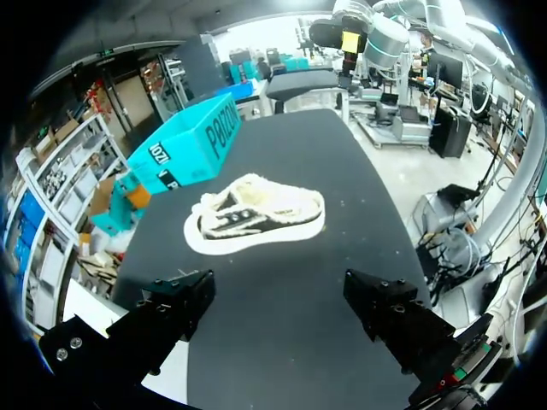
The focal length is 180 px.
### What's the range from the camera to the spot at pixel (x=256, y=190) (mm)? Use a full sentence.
In camera coordinates, the spot at pixel (x=256, y=190) has a depth of 280 mm.

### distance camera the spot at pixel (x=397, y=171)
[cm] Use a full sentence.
The range from the camera to the spot at pixel (x=397, y=171) is 135.4 cm.

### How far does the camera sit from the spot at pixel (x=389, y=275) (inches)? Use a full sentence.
The camera sees the spot at pixel (x=389, y=275) at a depth of 8.9 in.

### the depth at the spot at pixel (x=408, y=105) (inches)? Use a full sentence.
The estimated depth of the spot at pixel (x=408, y=105) from the camera is 54.1 in.

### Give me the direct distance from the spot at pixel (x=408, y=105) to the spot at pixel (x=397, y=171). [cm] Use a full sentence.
The straight-line distance between the spot at pixel (x=408, y=105) and the spot at pixel (x=397, y=171) is 90.7 cm.

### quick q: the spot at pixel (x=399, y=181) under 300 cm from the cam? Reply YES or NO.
YES.

